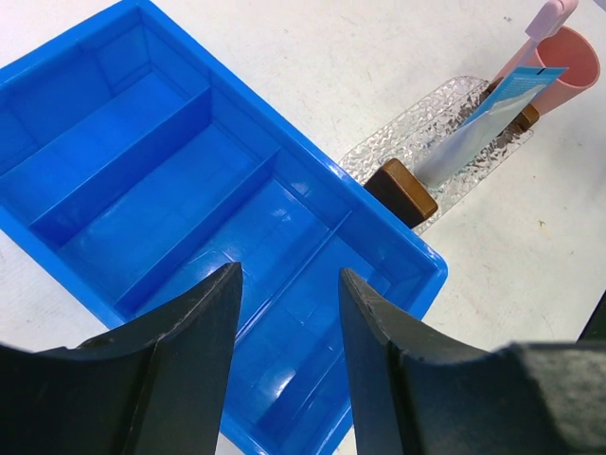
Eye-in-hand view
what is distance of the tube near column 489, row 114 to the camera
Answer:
About 0.268 meters from the camera.
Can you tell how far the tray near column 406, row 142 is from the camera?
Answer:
Looks like 0.430 meters.
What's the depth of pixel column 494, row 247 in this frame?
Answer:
Somewhere near 0.418 meters.
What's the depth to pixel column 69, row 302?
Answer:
It's about 0.305 meters away.
